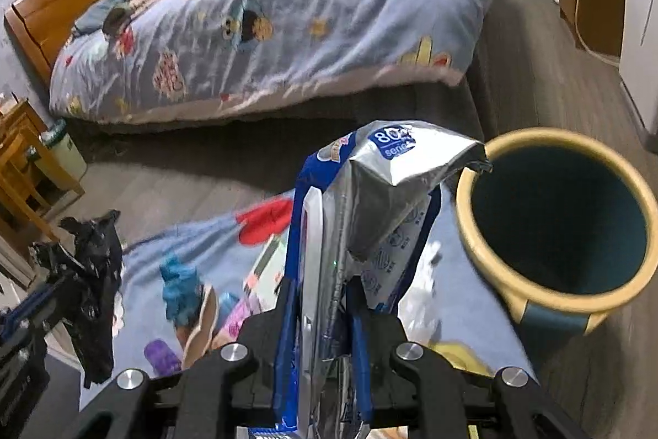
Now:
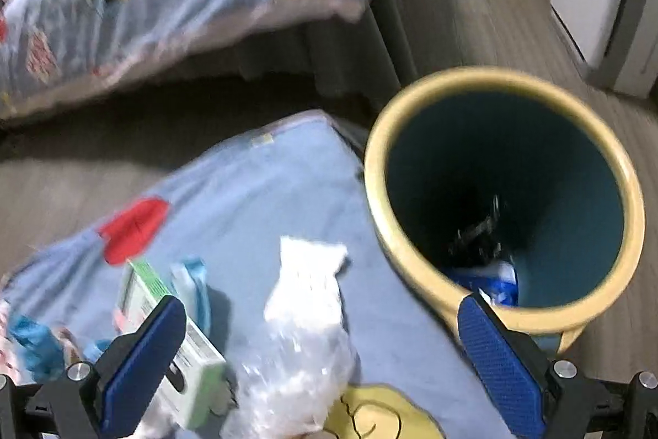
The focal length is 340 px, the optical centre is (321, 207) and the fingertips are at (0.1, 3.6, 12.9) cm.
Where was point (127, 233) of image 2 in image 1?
[261, 222]
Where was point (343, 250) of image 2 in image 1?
[437, 247]
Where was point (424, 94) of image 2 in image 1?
[501, 146]
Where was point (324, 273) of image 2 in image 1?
[422, 260]
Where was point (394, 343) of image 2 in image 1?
[467, 314]
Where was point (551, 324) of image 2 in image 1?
[581, 307]
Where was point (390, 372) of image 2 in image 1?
[462, 334]
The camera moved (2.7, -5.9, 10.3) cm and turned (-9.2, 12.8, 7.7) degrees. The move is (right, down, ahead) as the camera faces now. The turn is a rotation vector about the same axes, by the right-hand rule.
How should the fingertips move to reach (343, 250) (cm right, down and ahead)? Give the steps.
In image 1: (437, 247)
Lens distortion: small
Without the rotation = (437, 247) rotated by (9.2, -12.8, -7.7) degrees = (357, 181)
Disparity in y = 181 − 250 = -69 px
Pixels from centre = 181 − 207 = -26 px
Depth = (focal length × move down − pixels from centre × move ahead) ÷ disparity = (340 × (-5.9) − (-26) × 10.3) ÷ (-69) = (-2006 − (-267.8)) ÷ (-69) = -1738.2 ÷ (-69) = 25.2 cm
Right of the camera = (x − centre x) × depth ÷ focal length = (343 − 321) × 25.2 ÷ 340 = 1.6 cm
Down from the camera = (y − centre y) × depth ÷ focal length = (250 − 207) × 25.2 ÷ 340 = 3.2 cm
From the fingertips = (right, down, depth) − fingertips = (1.6, 3.2, 25.2) − (0.1, 3.6, 12.9) = (1.5, -0.4, 12.3) cm
Between the fingers? no
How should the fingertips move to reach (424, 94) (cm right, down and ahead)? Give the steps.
In image 1: (501, 146)
Lens distortion: too large to triangulate
Estimated depth ≈ 30.3 cm
Right of the camera ≈ 9.9 cm
Down from the camera ≈ -10.8 cm
From the fingertips = (right, down, depth) − fingertips = (9.9, -10.8, 30.3) − (0.1, 3.6, 12.9) = (9.8, -14.4, 17.4) cm
Between the fingers? no
